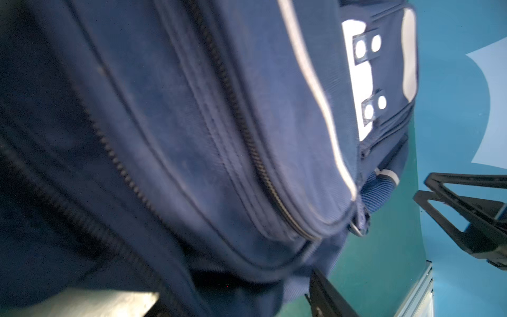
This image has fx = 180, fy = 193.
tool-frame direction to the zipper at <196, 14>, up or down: Up.
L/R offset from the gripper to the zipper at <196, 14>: Left 1.8 centimetres.
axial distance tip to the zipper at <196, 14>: 0.9 centimetres.
